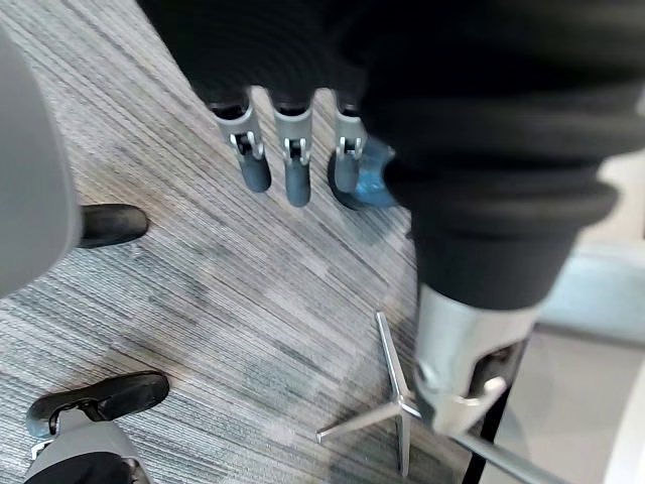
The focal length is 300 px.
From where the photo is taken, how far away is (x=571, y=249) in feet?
0.175

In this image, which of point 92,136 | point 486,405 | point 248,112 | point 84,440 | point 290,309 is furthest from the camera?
point 290,309

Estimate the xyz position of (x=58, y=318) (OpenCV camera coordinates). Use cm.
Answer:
(-41.9, 10.6, 45.9)

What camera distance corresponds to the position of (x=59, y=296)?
46.0 centimetres

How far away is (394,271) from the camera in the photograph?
0.831 meters

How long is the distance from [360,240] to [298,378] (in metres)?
0.356

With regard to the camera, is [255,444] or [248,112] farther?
[255,444]

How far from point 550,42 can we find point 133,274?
60.1 cm

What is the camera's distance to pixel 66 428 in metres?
0.378

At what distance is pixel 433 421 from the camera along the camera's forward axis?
0.077 metres

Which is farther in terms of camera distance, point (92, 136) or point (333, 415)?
point (333, 415)

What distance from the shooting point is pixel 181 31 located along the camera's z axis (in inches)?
2.37

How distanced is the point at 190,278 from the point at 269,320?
182 mm

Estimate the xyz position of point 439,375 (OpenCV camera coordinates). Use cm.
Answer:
(2.5, 3.0, 7.2)

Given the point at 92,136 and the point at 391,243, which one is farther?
the point at 391,243

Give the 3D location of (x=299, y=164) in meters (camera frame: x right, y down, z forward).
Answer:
(-0.017, -0.042, 0.153)

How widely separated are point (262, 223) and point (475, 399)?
0.588m

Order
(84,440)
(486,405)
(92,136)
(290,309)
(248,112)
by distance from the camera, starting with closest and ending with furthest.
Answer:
1. (486,405)
2. (248,112)
3. (84,440)
4. (92,136)
5. (290,309)

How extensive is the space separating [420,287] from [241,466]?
73.3 centimetres

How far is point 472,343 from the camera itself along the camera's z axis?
0.065 meters

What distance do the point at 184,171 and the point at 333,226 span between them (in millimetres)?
329

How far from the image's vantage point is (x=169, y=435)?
1.796 ft

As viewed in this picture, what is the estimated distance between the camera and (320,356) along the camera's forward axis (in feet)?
2.328
